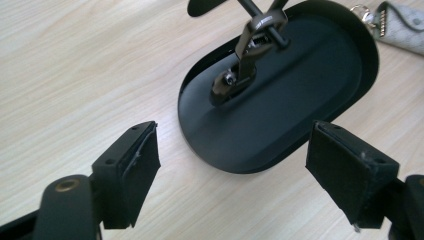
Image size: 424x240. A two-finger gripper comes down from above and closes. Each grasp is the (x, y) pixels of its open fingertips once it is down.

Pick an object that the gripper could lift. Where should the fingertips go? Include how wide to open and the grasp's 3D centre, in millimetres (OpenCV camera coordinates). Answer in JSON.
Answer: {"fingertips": [[251, 159], [255, 181]], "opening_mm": 27, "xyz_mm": [50, 62, 266]}

